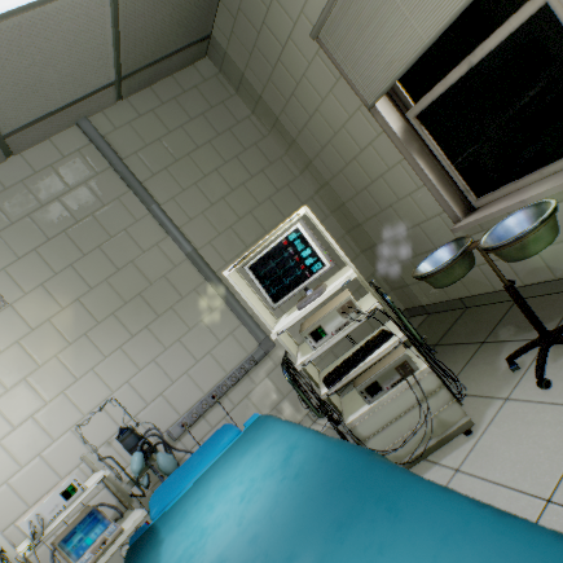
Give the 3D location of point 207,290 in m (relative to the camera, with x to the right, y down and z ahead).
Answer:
(-0.64, 0.08, 3.64)

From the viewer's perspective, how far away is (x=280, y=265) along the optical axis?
2.29 metres

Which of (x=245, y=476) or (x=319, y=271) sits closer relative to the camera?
(x=245, y=476)

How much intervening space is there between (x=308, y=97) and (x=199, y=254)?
1589 millimetres

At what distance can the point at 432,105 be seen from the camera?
108 inches

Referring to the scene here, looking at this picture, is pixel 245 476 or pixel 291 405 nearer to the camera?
pixel 245 476

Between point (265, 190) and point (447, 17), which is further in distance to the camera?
point (265, 190)

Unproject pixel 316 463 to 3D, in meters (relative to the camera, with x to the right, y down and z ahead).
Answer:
(0.10, 0.52, 1.18)

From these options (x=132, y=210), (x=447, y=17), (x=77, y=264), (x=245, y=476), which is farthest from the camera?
(x=132, y=210)

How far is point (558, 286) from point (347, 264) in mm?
1493

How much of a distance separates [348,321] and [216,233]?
76.6 inches

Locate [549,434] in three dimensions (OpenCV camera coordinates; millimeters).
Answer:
(1223, 696, 1863)

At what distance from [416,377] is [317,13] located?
2.45 m

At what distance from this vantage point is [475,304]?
343 centimetres

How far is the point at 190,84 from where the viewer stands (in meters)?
3.94

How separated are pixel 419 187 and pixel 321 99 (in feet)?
3.44

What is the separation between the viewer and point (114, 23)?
2840 mm

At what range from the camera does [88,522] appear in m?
2.54

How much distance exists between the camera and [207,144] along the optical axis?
3882 mm

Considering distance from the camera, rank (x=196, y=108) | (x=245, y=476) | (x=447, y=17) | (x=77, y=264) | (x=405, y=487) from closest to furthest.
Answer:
(x=405, y=487) < (x=245, y=476) < (x=447, y=17) < (x=77, y=264) < (x=196, y=108)

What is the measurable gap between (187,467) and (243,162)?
2833mm

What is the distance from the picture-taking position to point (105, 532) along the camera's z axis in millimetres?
2522

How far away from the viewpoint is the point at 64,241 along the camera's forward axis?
3330 millimetres
